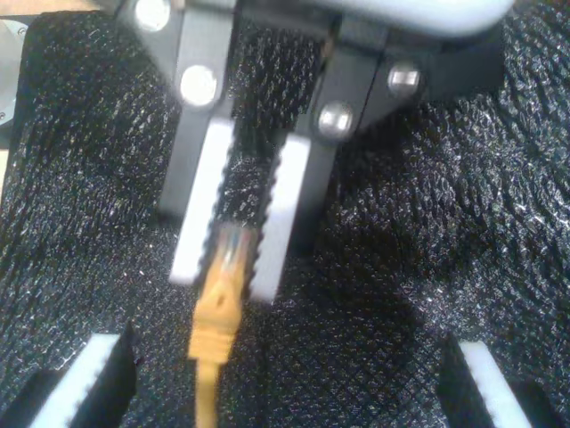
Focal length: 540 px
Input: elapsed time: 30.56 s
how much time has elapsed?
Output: 30.56 s
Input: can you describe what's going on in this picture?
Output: a robot gripper with dark linkages and pale, ridged fingers is reaching down over a shiny black textured surface. between its fingertips is the clear plug end of a yellow-orange cable, which runs down out of the bottom of the view. parts of two more pale-and-black fingers or jaws show at the lower corners.
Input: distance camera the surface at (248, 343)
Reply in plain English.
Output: In camera coordinates, the surface at (248, 343) has a depth of 0.375 m.
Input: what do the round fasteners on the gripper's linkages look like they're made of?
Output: shiny silver metal
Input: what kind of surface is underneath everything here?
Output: it's a shiny, black, textured surface with a wrinkled look.
